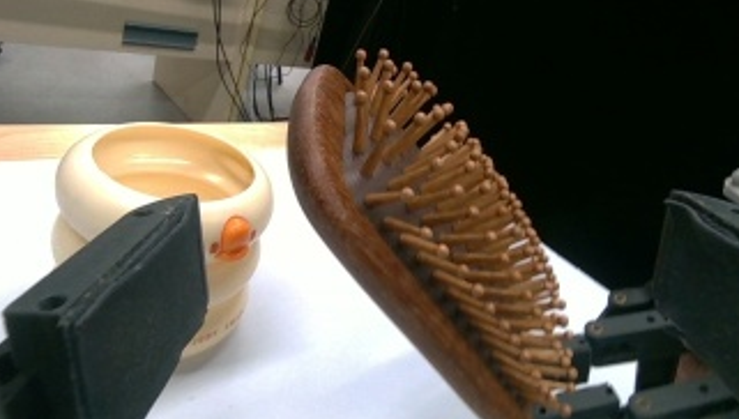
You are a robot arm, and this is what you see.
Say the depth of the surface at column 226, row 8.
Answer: 4.8 ft
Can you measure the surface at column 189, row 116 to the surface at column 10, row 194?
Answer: 5.3 ft
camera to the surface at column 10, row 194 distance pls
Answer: 1.1 ft
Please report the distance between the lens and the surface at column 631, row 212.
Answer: 3.7 ft
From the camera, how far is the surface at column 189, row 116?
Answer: 6.1 ft
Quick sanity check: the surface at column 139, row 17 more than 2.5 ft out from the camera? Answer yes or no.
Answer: yes
